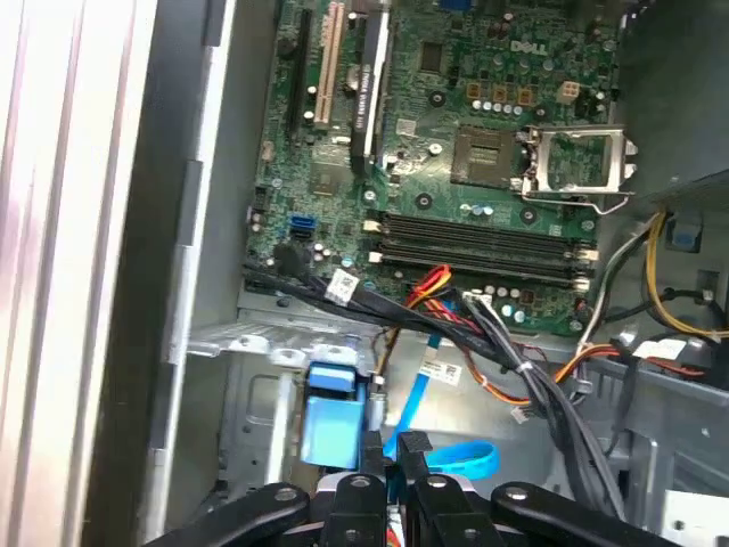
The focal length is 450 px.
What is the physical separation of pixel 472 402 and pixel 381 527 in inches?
10.00

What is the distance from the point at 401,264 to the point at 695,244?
214mm

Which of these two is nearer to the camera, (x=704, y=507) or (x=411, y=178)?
(x=704, y=507)

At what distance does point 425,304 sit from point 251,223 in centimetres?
13.4

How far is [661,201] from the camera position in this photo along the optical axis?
0.28 meters

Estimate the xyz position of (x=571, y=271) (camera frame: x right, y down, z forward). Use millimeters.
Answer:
(146, -5, 313)

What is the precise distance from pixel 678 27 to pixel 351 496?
0.29 m

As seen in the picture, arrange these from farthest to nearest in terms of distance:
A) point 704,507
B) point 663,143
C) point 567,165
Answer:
point 567,165 > point 663,143 > point 704,507

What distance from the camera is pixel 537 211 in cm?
32.1

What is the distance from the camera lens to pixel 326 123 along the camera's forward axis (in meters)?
0.32

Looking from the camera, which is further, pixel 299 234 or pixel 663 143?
pixel 299 234

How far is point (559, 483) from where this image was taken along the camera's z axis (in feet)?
1.07

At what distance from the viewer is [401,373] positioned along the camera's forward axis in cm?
32.6

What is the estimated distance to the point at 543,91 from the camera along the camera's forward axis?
1.054 feet

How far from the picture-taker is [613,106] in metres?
0.31

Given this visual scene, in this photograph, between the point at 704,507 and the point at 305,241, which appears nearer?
the point at 704,507

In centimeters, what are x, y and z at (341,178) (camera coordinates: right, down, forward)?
(-1.5, -7.1, 32.1)

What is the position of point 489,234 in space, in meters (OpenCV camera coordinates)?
(0.088, -0.031, 0.312)

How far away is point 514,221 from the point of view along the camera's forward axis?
32.0 cm

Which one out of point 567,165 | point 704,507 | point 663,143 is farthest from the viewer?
point 567,165

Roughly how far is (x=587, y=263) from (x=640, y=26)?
15.5 cm

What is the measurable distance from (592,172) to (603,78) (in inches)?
2.86

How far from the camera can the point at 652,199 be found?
273mm
